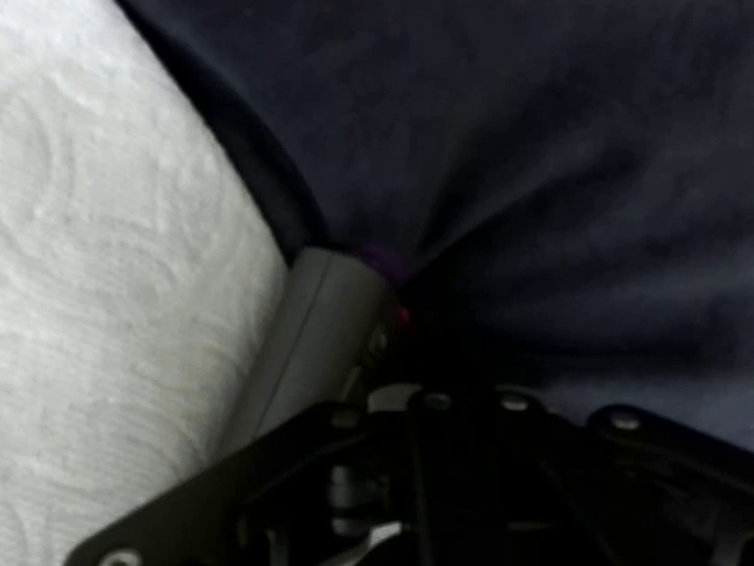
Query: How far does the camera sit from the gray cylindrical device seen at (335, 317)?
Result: approximately 139 mm
